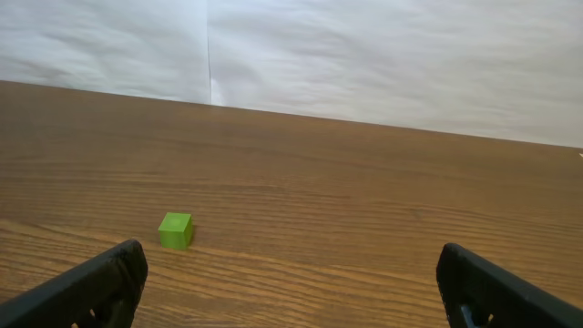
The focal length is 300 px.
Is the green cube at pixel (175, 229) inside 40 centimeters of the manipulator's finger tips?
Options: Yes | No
Yes
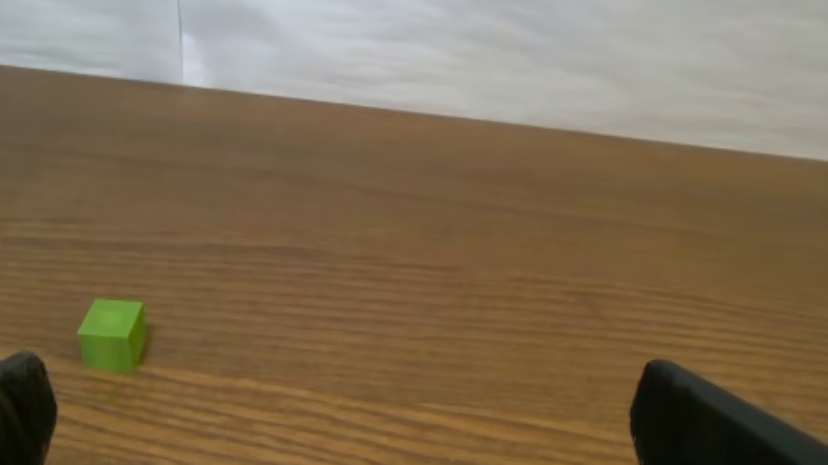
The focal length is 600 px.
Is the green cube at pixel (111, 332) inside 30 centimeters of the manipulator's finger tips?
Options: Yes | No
Yes
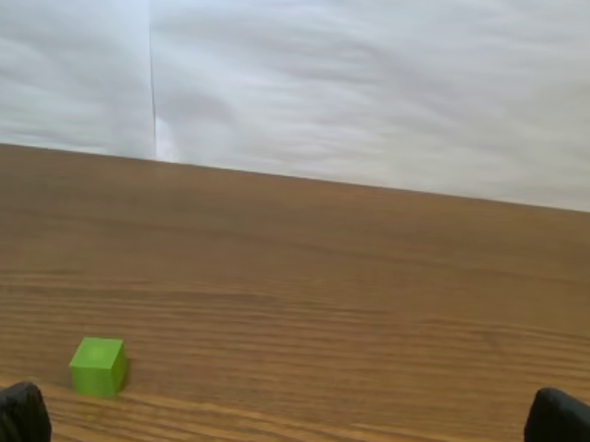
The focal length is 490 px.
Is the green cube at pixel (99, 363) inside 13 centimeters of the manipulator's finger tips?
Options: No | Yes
No
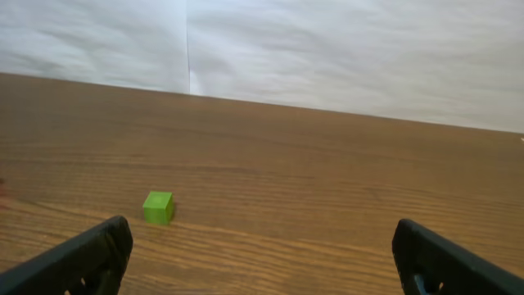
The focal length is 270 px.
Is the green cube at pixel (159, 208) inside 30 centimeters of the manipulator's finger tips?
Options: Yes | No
Yes
